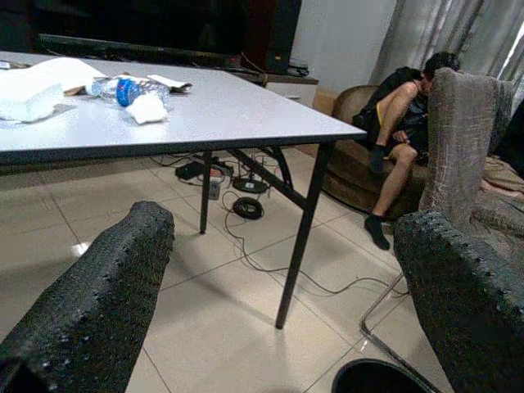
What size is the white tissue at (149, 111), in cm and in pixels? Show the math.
Physical span ~ 5.0 cm
Endpoints: (136, 98), (158, 120)
Apparent span = sqrt((158 - 136)**2 + (120 - 98)**2) = 31 px
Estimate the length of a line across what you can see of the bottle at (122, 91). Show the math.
Physical span ~ 15.2 cm
Endpoints: (87, 91), (169, 91)
Apparent span = 169 - 87 = 82 px
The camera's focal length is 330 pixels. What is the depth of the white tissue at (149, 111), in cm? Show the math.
Depth = focal length * physical span / apparent span = 330 * 5.0 / 31 = 53.2 cm
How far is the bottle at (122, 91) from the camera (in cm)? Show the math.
Depth = focal length * physical span / apparent span = 330 * 15.2 / 82 = 61.2 cm
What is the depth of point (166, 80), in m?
0.77
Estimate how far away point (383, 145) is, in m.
1.78
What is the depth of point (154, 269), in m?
0.09
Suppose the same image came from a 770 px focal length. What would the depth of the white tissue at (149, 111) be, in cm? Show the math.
Depth = focal length * physical span / apparent span = 770 * 5.0 / 31 = 124.2 cm
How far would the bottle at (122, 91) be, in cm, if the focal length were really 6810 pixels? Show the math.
Depth = focal length * physical span / apparent span = 6810 * 15.2 / 82 = 1262.3 cm
